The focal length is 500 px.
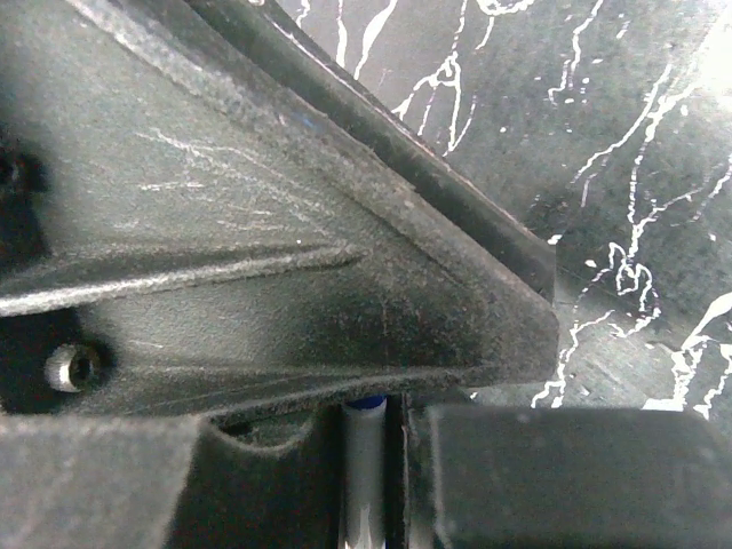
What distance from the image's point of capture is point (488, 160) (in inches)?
8.53

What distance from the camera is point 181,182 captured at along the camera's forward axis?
0.220ft

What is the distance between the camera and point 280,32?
7.5 cm

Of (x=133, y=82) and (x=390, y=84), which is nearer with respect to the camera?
(x=133, y=82)

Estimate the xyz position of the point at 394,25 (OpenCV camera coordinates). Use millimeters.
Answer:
(13, -116, 231)

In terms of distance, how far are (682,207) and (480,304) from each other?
147 mm

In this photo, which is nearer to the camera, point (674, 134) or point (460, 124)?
point (674, 134)

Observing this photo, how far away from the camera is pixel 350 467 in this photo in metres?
0.091

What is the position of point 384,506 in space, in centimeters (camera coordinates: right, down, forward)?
(0.4, 4.4, 9.3)

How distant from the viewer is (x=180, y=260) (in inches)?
2.75

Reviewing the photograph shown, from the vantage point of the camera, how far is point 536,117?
20.0 centimetres

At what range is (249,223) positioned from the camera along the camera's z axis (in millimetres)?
69

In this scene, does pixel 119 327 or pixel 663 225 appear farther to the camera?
pixel 663 225

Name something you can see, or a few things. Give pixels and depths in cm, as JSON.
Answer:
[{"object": "white pen barrel", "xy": [361, 469], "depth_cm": 9.0}]

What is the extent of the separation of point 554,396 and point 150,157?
0.677ft

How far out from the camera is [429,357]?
0.247 ft

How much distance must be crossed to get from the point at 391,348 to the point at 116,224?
0.043 m
